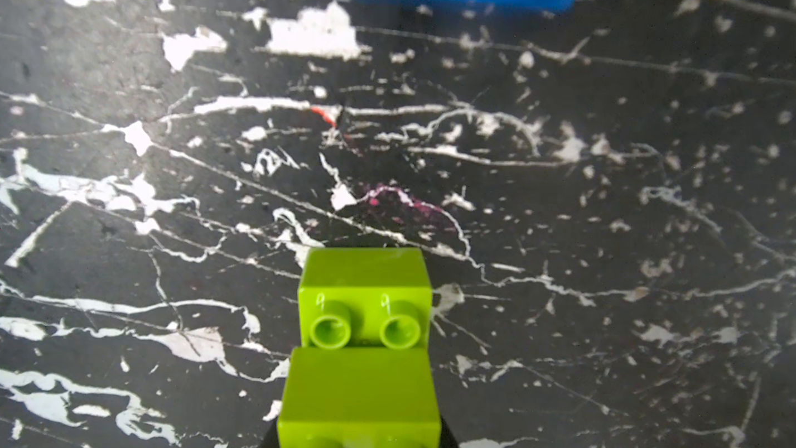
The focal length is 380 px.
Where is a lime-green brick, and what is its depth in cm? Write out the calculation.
Location: (365, 288)
Endpoints: (298, 298), (431, 298)
Span in the image = 431 − 298 = 133 px
Real span ≈ 2.9 cm
Depth = focal length × real span ÷ span in the image = 380 × 2.9 ÷ 133 = 8.3 cm
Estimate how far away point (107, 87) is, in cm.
8.9
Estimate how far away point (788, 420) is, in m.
0.134
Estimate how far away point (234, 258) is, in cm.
10.7
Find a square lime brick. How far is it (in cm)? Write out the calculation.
Location: (358, 420)
Endpoints: (280, 445), (438, 445)
Span in the image = 438 − 280 = 158 px
Real span ≈ 2.9 cm
Depth = focal length × real span ÷ span in the image = 380 × 2.9 ÷ 158 = 7.0 cm
